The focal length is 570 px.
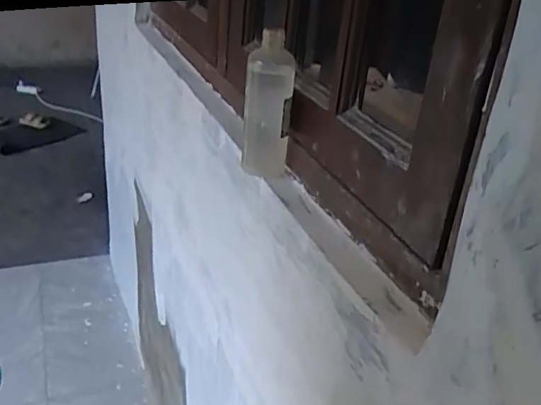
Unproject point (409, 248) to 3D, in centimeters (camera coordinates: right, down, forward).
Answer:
(10.6, 3.5, 43.0)

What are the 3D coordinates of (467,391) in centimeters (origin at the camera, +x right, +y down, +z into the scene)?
(11.6, 11.1, 33.4)

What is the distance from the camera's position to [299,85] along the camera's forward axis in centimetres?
56.5

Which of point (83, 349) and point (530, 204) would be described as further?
point (83, 349)

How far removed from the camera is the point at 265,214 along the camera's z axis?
60.8 centimetres

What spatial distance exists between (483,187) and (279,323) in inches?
14.22

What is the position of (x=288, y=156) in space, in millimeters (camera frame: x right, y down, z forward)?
(20, -49, 611)

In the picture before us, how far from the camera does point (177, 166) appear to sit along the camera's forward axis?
38.66 inches

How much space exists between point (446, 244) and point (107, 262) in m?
2.071

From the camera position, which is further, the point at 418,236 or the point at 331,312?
the point at 331,312

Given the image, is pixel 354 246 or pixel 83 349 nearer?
pixel 354 246

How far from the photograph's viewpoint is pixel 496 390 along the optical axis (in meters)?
0.313

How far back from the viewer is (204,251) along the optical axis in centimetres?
87.0

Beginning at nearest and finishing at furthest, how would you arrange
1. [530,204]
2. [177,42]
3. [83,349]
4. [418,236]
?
[530,204] → [418,236] → [177,42] → [83,349]

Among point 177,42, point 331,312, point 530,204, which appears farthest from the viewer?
point 177,42

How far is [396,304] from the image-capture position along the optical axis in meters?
0.434

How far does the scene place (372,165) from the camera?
1.611 feet

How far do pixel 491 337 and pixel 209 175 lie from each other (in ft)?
1.800

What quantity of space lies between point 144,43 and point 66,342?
1273 millimetres

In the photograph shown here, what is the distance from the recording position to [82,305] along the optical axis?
6.855 feet

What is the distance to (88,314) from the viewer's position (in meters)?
2.052

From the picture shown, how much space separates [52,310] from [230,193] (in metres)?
1.624

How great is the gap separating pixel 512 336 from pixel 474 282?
1.40 inches
